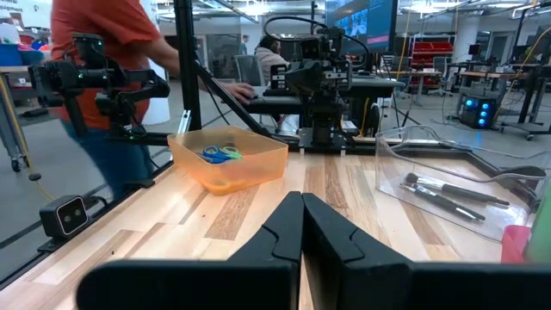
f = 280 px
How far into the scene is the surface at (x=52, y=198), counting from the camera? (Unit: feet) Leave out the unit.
7.1
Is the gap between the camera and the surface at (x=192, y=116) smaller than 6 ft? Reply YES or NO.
YES
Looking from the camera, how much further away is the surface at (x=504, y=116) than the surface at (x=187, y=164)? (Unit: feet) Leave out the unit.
13.1
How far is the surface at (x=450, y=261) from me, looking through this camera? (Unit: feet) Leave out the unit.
1.2
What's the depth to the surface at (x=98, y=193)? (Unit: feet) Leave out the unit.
7.6
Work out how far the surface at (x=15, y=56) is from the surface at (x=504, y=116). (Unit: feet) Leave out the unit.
21.7
